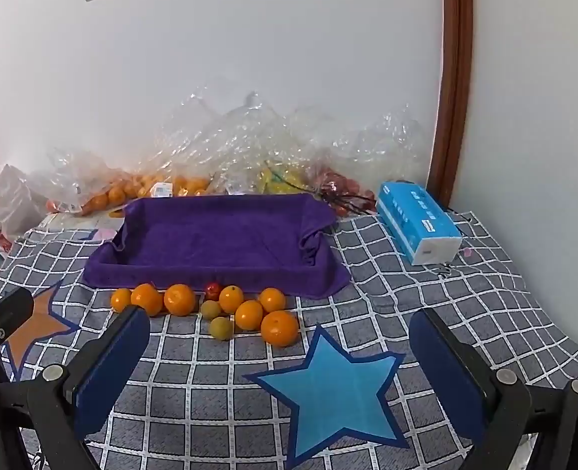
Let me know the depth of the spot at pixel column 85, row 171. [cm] 49.5
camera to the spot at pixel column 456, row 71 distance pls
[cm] 56.0
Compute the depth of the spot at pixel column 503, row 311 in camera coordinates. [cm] 34.7
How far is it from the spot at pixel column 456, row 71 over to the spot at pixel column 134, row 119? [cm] 74.9
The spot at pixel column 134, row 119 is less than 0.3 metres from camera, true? No
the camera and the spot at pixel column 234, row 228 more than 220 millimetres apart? Yes
